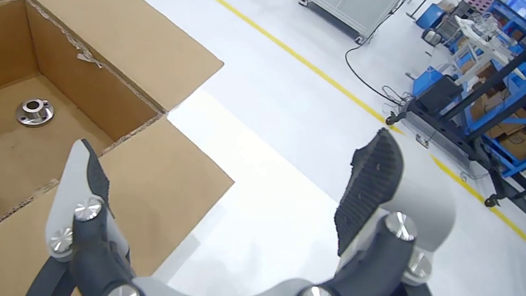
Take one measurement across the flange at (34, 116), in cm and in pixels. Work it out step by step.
Physical size ≈ 5.0 cm
Edges: (34, 98), (34, 127)
Size in pixels = 127 - 98 = 29 px
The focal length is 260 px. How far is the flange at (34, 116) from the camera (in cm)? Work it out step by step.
Distance from the camera = focal length · physical size / size in pixels = 260 · 5.0 / 29 = 44.8 cm
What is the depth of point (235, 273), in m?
0.40
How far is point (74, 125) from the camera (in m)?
0.45
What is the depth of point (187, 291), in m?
0.36
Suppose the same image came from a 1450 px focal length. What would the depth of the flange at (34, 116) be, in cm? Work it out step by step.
Distance from the camera = focal length · physical size / size in pixels = 1450 · 5.0 / 29 = 250.0 cm
